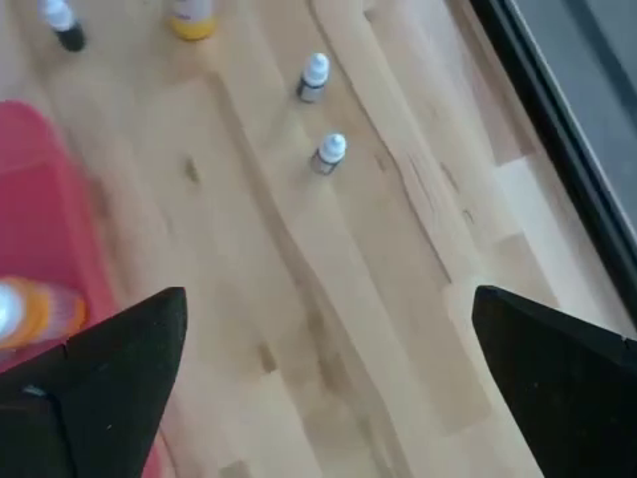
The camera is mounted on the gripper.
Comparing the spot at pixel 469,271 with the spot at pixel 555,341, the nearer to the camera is the spot at pixel 555,341.
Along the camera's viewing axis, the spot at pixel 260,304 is 0.31 meters out.
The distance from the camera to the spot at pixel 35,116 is 0.24 meters.
